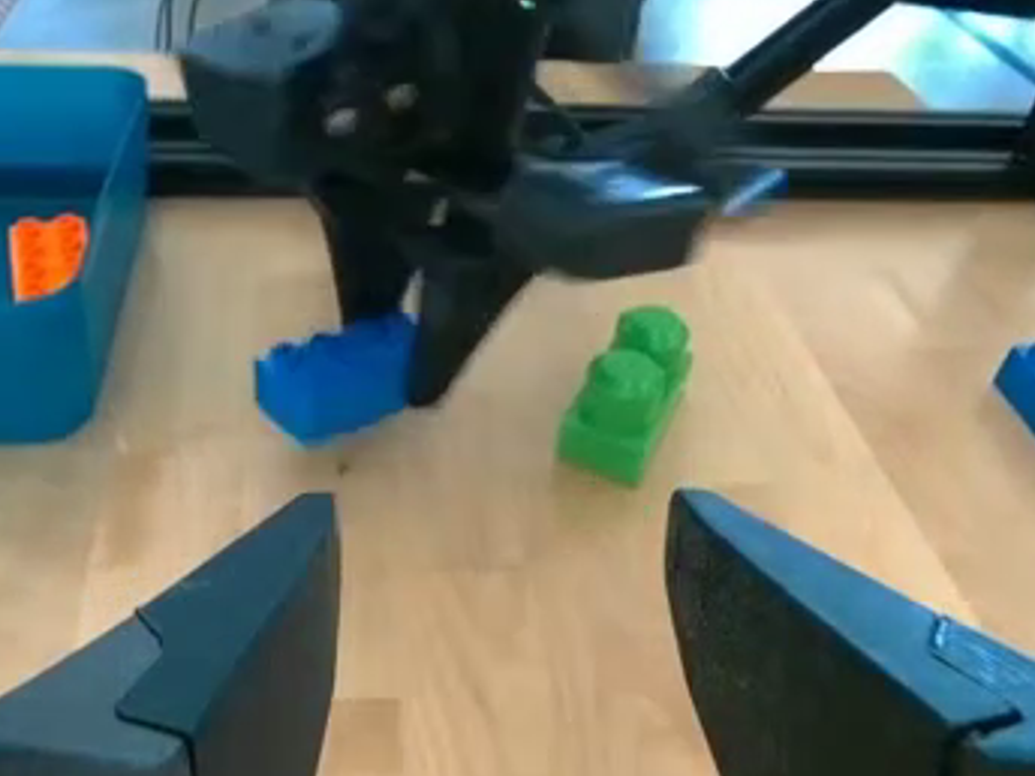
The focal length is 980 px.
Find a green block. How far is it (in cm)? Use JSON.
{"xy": [615, 428], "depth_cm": 33.9}
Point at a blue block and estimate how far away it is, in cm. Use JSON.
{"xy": [332, 374], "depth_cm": 32.5}
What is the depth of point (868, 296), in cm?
44.5
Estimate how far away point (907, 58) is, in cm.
65.3
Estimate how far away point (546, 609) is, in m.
0.303
